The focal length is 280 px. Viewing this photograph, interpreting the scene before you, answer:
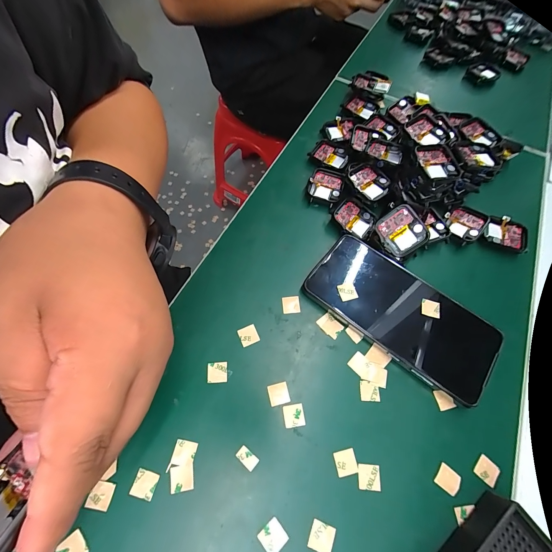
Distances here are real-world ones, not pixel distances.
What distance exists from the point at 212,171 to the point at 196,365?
1168 millimetres

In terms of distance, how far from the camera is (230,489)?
0.192m

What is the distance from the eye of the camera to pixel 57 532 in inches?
3.88

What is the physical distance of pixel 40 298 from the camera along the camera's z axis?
0.103 meters

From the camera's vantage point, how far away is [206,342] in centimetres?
23.3

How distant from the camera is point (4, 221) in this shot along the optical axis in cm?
14.2

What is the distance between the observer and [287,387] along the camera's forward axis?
0.222 meters

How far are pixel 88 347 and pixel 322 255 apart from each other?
0.205m

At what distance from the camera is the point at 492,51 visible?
0.431 m

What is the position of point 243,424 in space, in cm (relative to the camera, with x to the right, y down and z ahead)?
(-2.4, 11.2, 21.0)

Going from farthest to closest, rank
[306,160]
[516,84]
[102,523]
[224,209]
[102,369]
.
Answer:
[224,209], [516,84], [306,160], [102,523], [102,369]

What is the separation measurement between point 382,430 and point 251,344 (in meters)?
0.121

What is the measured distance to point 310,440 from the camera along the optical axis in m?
0.208

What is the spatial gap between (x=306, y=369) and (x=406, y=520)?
11.7 centimetres

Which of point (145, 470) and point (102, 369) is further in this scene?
point (145, 470)

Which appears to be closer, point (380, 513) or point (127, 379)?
point (127, 379)

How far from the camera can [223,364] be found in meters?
0.226

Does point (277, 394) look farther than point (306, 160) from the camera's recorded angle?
No

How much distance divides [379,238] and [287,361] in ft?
0.479

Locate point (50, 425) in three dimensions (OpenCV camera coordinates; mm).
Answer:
(-78, 52, 97)

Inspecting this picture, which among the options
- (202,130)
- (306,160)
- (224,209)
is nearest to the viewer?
(306,160)

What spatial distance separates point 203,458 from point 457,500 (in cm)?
18.3

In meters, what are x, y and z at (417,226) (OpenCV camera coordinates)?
(0.130, -0.045, 0.255)
